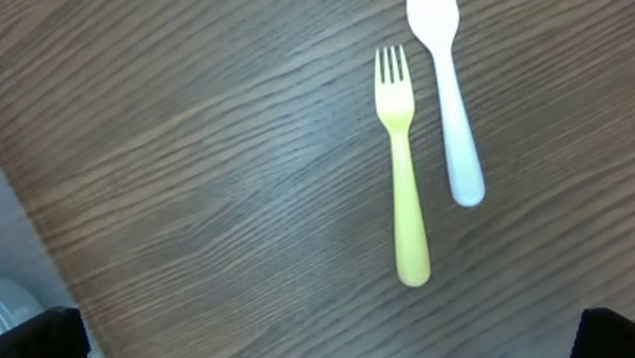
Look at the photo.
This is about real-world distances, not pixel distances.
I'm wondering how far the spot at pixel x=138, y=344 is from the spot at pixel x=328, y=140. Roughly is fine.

8 inches or so.

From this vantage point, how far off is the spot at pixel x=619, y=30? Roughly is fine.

Around 13 inches.

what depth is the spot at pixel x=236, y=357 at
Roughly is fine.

15 inches from the camera.

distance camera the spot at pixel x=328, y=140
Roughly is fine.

I'd say 14 inches.

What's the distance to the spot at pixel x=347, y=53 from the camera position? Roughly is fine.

The camera is 14 inches from the spot at pixel x=347, y=53.

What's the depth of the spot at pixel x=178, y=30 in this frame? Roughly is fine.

Depth: 14 inches.

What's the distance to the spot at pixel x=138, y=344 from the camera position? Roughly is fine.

Its depth is about 15 inches.

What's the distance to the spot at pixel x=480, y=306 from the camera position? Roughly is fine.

That's 14 inches.

